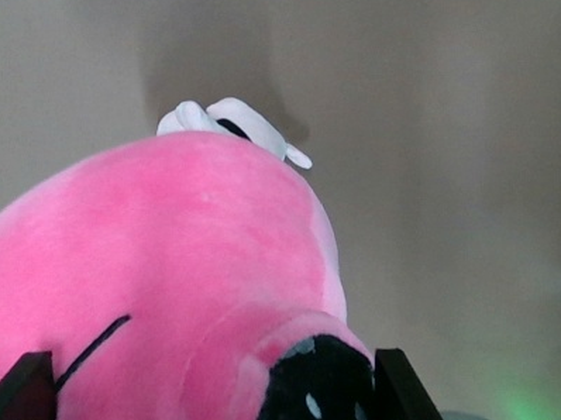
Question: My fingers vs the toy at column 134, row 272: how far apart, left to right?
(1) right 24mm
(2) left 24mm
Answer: 2

